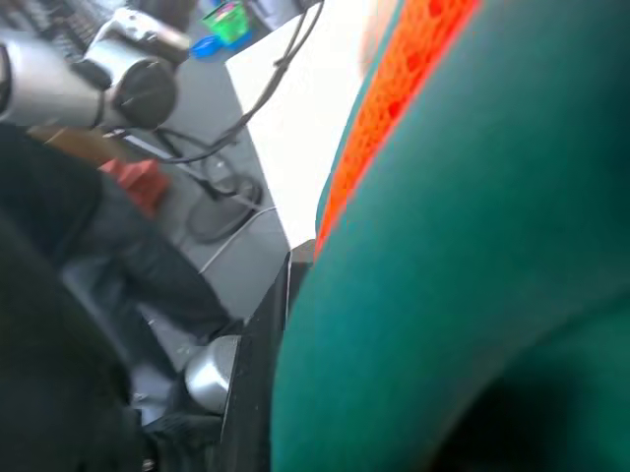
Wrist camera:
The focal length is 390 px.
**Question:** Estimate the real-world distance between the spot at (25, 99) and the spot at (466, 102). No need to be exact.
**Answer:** 35 cm

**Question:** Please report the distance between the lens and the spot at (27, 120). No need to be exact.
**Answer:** 30 cm

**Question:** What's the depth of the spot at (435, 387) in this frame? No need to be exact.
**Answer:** 5 cm

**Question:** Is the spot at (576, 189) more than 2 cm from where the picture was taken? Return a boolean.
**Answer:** True

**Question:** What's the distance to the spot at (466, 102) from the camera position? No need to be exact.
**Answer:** 4 cm

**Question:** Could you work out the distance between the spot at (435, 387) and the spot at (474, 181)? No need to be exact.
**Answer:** 3 cm

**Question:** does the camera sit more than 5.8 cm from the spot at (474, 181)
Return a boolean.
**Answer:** False

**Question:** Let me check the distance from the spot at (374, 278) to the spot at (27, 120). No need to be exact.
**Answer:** 36 cm

